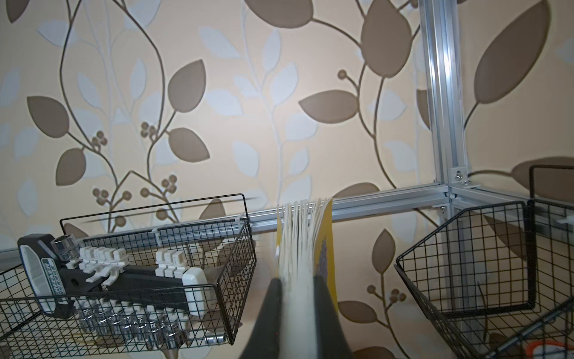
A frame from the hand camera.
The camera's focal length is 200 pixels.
- How far away does the point at <166, 323> sit from the point where this was shot? Roughly is fine.
- Around 25 cm
- distance camera the point at <341, 279>
Roughly is fine.
- Around 40 cm
- Guess how far the point at <410, 135> is from the lens. Roughly is fine.
- Around 37 cm
- I want to know how far the point at <93, 65> is from the camera. Roughly is fine.
- Around 40 cm
